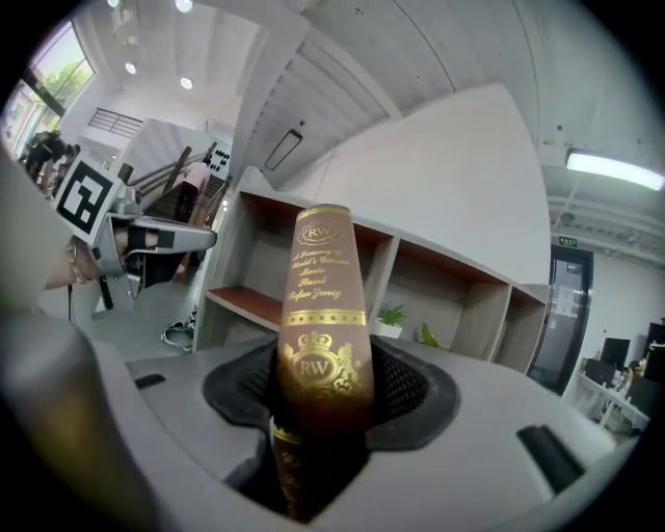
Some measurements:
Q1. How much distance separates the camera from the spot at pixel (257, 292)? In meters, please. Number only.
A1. 0.374

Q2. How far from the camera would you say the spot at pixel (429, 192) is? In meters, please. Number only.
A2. 0.770

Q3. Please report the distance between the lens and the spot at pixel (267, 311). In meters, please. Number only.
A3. 0.285

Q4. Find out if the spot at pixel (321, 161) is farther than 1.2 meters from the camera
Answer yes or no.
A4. Yes.

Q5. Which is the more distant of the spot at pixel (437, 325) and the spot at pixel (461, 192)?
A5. spot at pixel (461, 192)

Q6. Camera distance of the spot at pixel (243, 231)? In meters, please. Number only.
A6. 0.318

